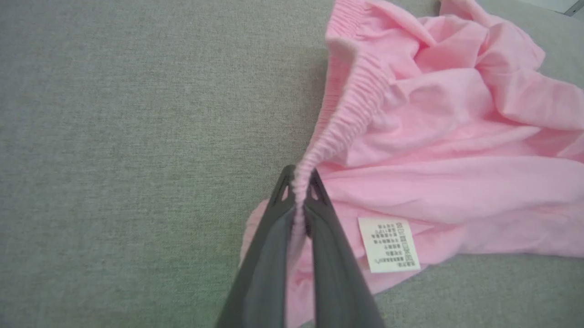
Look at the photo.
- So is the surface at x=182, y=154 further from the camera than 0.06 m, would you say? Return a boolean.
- true
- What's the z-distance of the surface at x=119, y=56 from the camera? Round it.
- ~0.15 m
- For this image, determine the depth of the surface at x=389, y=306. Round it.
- ~0.12 m
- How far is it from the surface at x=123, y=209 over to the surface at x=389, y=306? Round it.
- ~0.15 m
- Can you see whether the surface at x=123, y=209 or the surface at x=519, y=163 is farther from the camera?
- the surface at x=519, y=163
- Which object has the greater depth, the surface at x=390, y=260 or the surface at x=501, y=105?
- the surface at x=501, y=105
